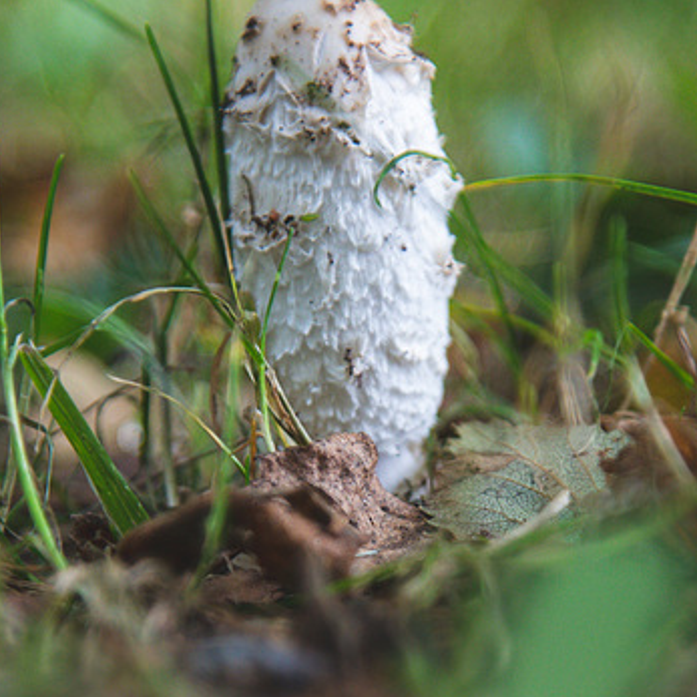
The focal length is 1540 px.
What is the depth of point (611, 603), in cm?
20.2
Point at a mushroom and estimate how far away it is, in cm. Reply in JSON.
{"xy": [332, 213], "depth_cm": 28.0}
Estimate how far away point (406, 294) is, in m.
0.290
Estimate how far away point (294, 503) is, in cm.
25.3
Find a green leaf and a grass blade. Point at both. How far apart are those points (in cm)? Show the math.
Green leaf: pixel (517, 475), depth ≈ 27.5 cm
Grass blade: pixel (207, 1), depth ≈ 28.7 cm
Gap in the image plane ≈ 10.3 cm
Depth gap = 28.7 − 27.5 = 1.2 cm
Distance = √(gap in the image plane² + depth gap²) = √(10.3² + 1.2²) = 10.4 cm
